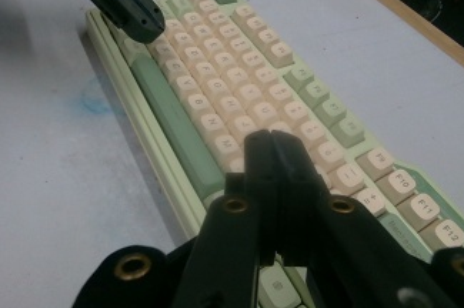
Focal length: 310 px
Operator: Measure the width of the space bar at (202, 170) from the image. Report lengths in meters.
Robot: About 0.017 m, judging by the image.
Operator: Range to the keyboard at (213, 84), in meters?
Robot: 0.218 m, roughly.
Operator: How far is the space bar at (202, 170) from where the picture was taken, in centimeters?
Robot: 17.7 cm.
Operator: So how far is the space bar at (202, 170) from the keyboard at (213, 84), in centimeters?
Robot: 7.1 cm or so.
